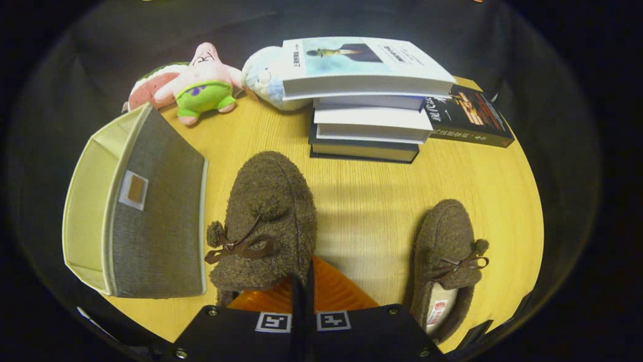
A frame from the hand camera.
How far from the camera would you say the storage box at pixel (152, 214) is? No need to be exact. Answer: ~17 cm
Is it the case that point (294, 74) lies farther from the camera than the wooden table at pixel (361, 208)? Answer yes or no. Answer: no
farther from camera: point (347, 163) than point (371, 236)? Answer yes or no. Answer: yes
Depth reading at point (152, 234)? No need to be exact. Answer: ~16 cm
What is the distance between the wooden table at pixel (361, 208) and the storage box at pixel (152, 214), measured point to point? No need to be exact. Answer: ~27 cm
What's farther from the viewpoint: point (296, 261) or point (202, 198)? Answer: point (202, 198)
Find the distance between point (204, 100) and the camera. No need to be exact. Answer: ~34 cm
